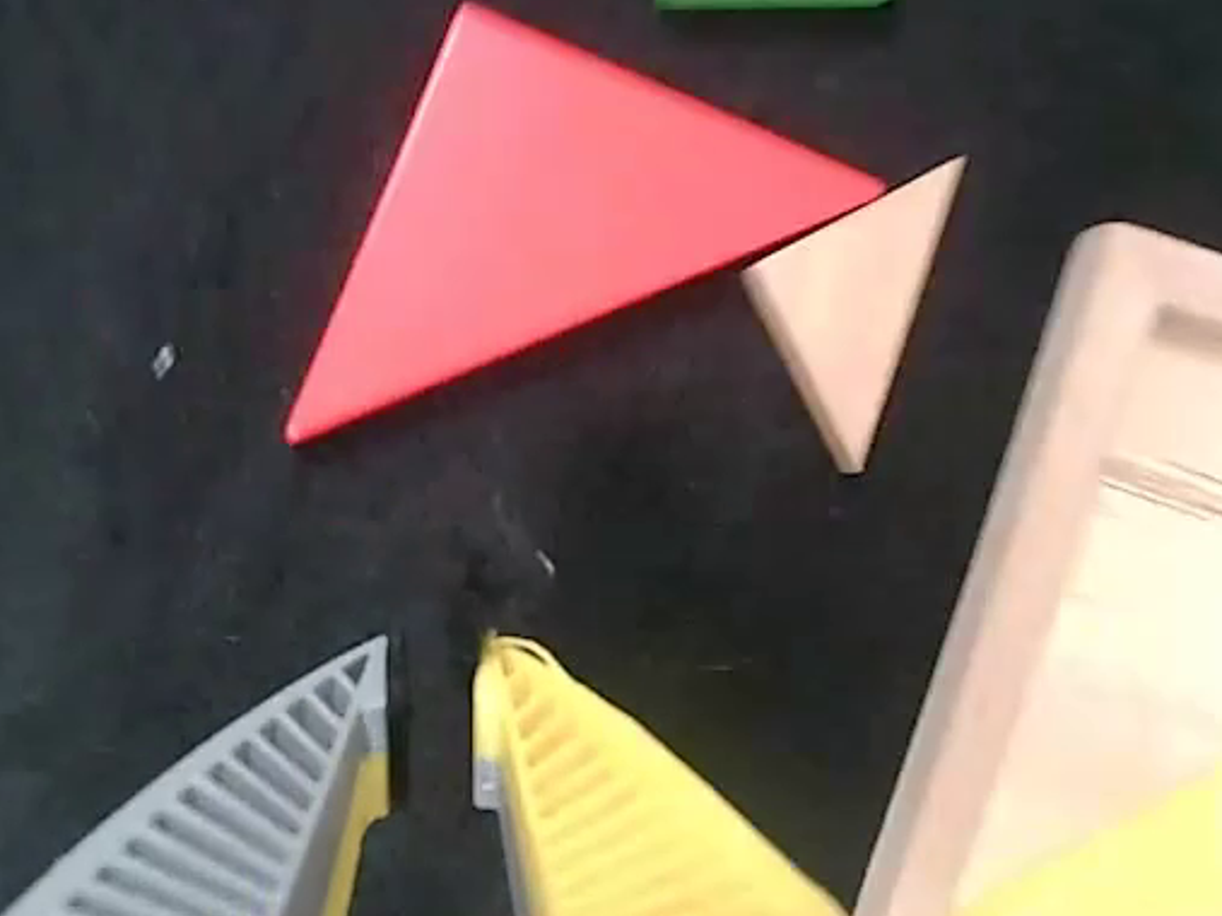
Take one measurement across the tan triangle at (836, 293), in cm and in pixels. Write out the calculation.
Real size: about 2.4 cm
Edges: (751, 265), (911, 319)
Size in pixels = sqrt((911 - 751)^2 + (319 - 265)^2) = 169 px
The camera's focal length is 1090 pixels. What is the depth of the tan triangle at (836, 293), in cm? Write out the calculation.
Depth = focal length * real size / size in pixels = 1090 * 2.4 / 169 = 15.5 cm
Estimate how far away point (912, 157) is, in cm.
16.5
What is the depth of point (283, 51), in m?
0.16
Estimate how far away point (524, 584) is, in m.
0.17
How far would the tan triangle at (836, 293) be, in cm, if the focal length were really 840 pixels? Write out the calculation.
Depth = focal length * real size / size in pixels = 840 * 2.4 / 169 = 11.9 cm
